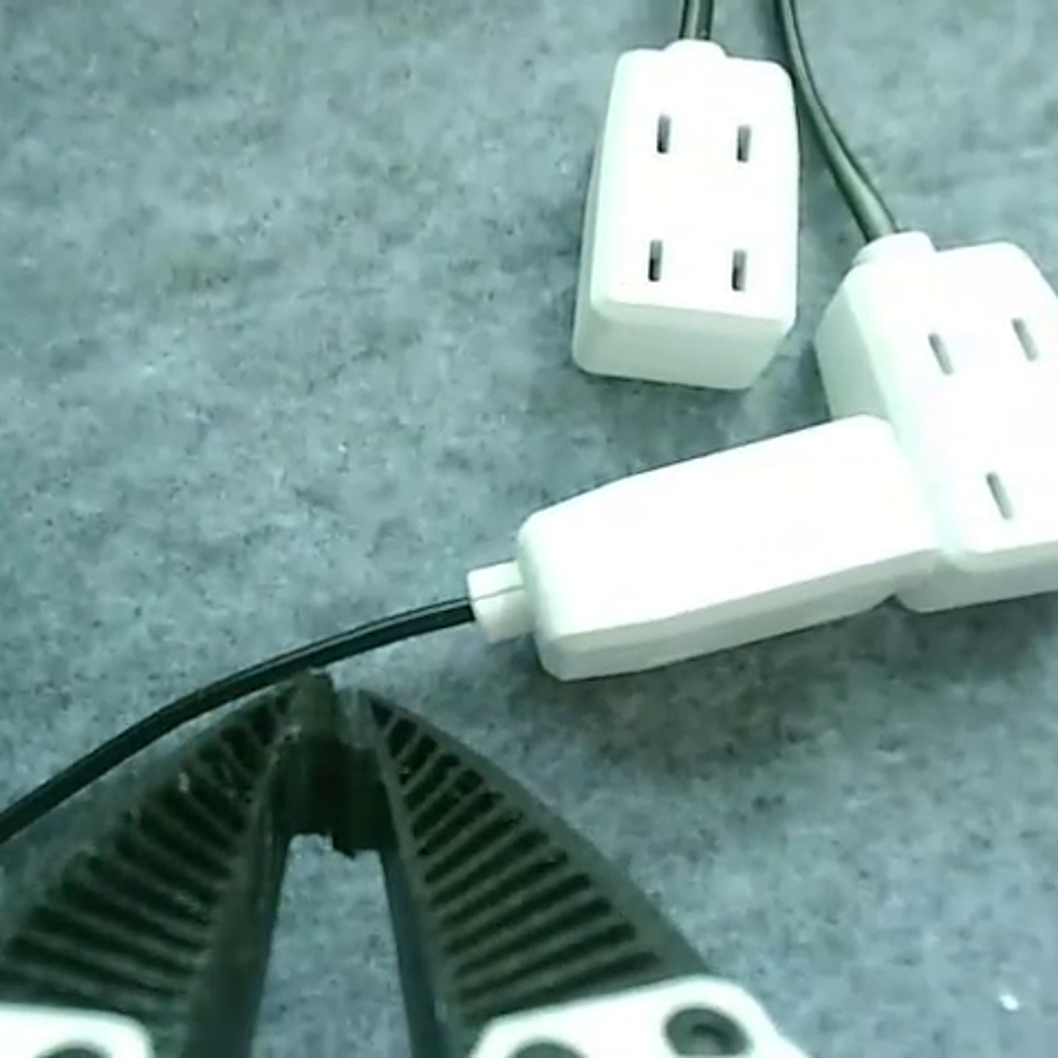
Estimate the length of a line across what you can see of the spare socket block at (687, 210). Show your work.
Physical size ≈ 3.1 cm
Opposite edges: (587, 201), (797, 221)
Size in pixels = sqrt((797 - 587)^2 + (221 - 201)^2) = 211 px
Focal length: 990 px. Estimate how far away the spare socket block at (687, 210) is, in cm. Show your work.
Distance = focal length * physical size / size in pixels = 990 * 3.1 / 211 = 14.5 cm
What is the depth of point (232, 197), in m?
0.173
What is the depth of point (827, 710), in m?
0.142
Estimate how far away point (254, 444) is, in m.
0.158
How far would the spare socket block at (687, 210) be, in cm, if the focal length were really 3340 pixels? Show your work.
Distance = focal length * physical size / size in pixels = 3340 * 3.1 / 211 = 49.1 cm
